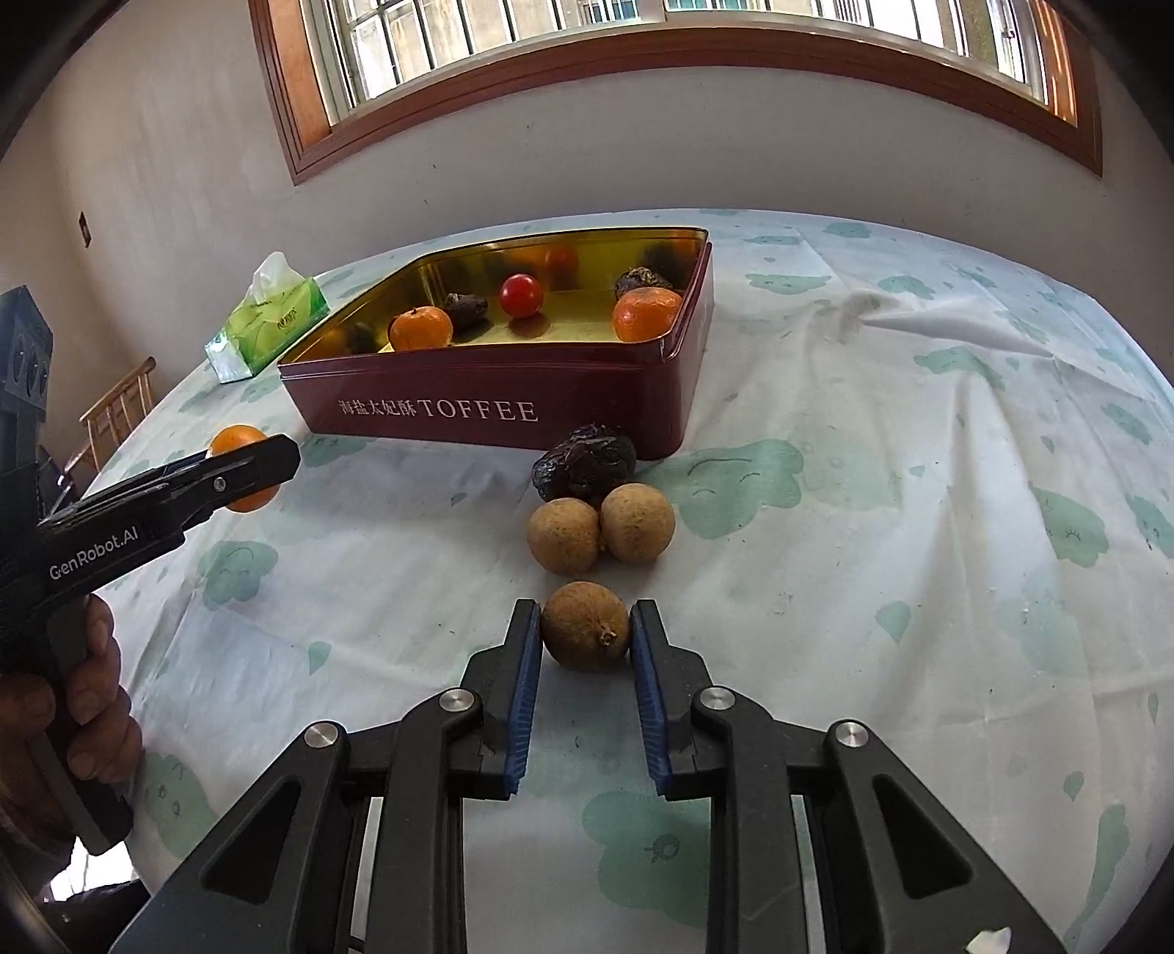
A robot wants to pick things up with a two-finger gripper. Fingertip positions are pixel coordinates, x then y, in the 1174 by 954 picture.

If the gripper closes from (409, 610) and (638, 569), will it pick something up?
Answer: No

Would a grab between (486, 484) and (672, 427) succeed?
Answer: No

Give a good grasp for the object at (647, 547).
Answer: [[522, 489], [696, 536]]

